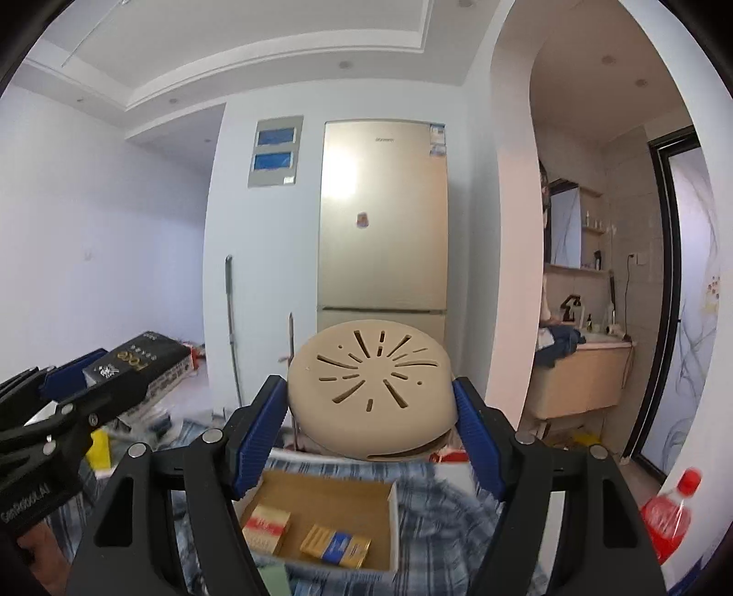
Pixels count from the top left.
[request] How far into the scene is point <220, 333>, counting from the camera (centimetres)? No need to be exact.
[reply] Approximately 172 cm
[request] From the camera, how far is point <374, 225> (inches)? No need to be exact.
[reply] Approximately 43 in
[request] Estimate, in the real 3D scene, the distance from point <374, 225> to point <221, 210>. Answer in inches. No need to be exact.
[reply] Approximately 46 in
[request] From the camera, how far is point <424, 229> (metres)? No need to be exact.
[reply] Approximately 1.08 m
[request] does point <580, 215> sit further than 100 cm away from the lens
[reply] Yep
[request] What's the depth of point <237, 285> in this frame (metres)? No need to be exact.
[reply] Approximately 1.67 m
